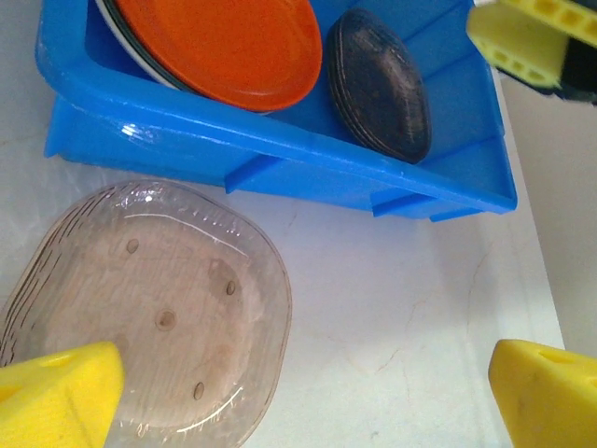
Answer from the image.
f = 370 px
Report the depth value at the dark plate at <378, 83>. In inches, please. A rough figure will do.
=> I'd estimate 14 inches.
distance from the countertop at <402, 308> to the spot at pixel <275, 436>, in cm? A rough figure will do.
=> Approximately 17 centimeters.
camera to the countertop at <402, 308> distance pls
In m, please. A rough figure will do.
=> About 0.35 meters from the camera.
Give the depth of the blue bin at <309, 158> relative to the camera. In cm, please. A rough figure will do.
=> The depth is 18 centimeters.
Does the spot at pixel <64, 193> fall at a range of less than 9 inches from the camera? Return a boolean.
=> true
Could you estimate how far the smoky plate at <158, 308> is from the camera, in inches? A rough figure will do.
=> 8 inches, roughly.
